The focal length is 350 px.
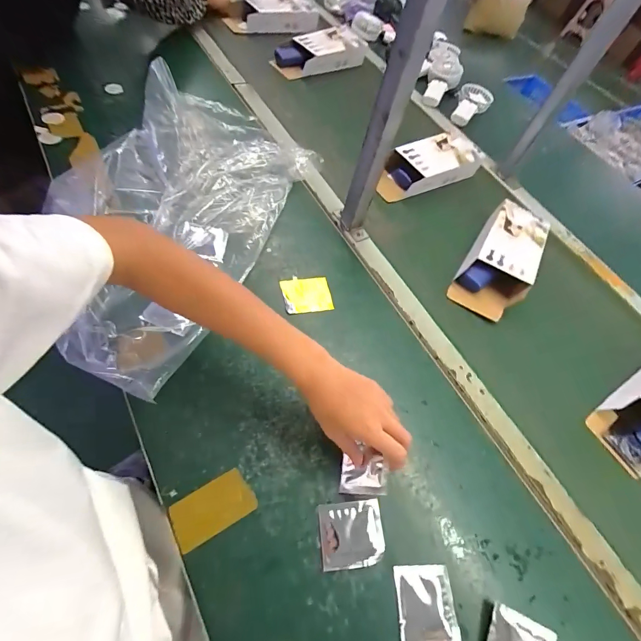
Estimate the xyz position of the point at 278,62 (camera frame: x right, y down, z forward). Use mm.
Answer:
(-103, -636, 863)

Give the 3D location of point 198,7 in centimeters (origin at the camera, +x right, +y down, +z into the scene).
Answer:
(-27.8, -71.1, 79.5)

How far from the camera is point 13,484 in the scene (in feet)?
0.818

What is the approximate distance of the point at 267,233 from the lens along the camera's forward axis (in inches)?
22.91

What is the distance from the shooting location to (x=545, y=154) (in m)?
1.393

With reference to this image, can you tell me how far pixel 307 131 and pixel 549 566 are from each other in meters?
0.955

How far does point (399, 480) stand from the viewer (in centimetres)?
43.3

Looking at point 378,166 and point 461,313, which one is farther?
point 461,313

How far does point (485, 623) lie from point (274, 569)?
23.3 centimetres

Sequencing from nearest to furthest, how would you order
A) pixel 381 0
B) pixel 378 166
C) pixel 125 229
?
pixel 125 229
pixel 378 166
pixel 381 0

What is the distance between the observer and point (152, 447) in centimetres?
40.3

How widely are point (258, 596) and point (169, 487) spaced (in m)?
0.144

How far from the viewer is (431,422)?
47.9cm

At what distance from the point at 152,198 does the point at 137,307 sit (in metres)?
0.207

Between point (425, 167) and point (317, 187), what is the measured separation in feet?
0.719

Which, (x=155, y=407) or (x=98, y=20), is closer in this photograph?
(x=155, y=407)

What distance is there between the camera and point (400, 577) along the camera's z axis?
0.383 meters

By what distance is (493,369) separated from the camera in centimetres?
61.8

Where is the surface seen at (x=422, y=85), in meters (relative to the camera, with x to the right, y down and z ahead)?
(0.277, -0.639, 0.953)

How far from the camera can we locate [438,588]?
378 mm

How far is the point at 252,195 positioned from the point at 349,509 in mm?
516

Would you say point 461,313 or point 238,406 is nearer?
point 238,406

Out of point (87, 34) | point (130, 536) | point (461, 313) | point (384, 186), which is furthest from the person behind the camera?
point (87, 34)
